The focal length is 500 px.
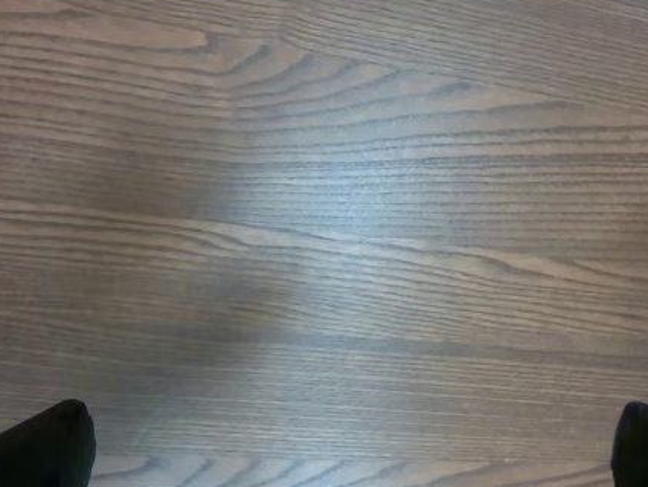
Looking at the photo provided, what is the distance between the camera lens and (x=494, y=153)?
365 millimetres

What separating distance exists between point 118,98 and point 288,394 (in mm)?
228

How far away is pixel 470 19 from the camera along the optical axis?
359mm

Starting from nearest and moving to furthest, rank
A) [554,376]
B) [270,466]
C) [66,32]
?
1. [66,32]
2. [270,466]
3. [554,376]

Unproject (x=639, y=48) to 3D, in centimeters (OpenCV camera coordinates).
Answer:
(24.9, -15.4, 38.0)

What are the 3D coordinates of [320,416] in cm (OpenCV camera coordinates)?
(-0.2, 12.4, 35.4)

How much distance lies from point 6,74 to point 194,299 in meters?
0.18

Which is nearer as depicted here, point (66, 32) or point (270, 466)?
point (66, 32)

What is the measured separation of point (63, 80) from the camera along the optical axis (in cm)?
32.0

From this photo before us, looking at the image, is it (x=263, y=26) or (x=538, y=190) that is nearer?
(x=263, y=26)

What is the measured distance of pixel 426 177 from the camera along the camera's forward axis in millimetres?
358

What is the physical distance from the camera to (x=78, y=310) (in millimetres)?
327

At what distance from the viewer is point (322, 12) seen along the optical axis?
1.124 feet

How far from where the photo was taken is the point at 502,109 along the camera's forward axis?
1.197 feet

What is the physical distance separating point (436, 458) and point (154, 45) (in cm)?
35.4

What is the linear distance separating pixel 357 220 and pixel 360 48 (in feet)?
0.39

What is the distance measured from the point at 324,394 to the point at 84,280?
0.586 ft

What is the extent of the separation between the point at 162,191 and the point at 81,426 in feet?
0.83

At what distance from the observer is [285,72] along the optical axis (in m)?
0.34

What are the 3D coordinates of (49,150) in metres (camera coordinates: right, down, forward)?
(-0.173, -0.059, 0.321)

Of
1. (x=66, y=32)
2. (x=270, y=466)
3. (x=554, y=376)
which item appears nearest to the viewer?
(x=66, y=32)

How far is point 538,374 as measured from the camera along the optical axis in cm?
37.9
